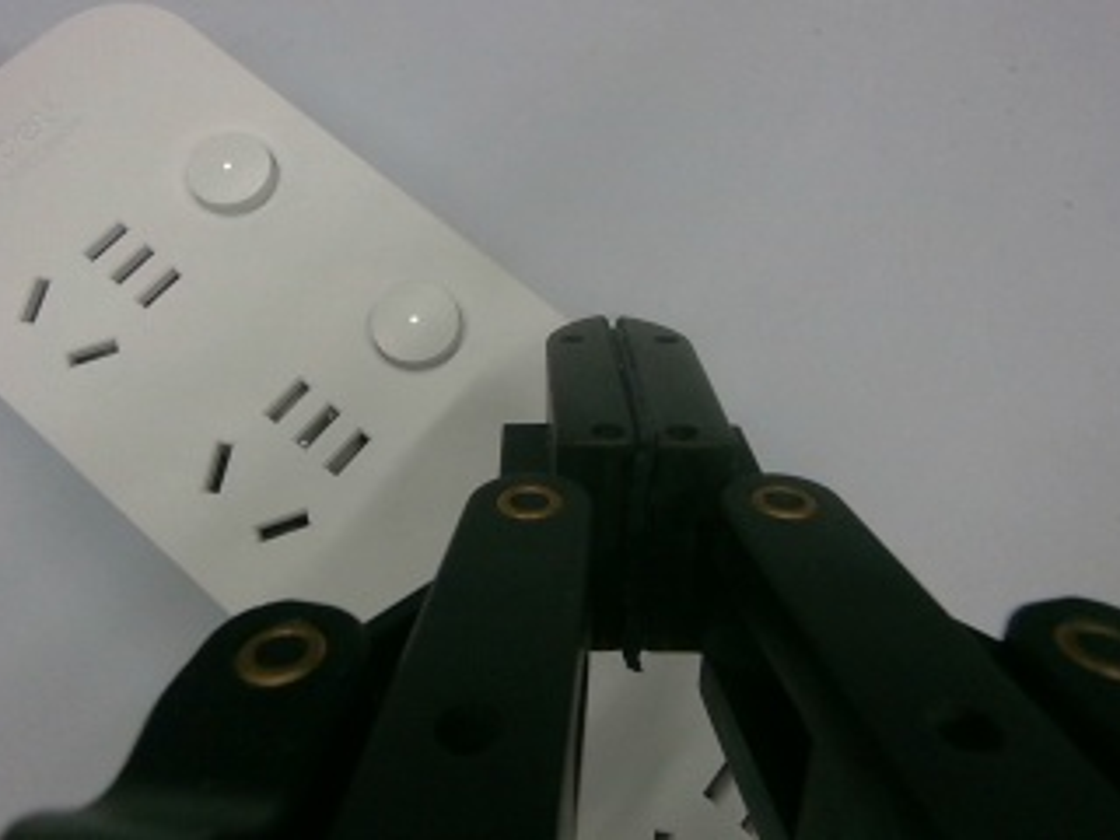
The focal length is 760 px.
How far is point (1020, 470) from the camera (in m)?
0.151
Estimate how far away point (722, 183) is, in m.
0.167
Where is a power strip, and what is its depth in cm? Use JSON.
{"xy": [169, 330], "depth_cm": 12.0}
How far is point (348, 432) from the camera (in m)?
0.117
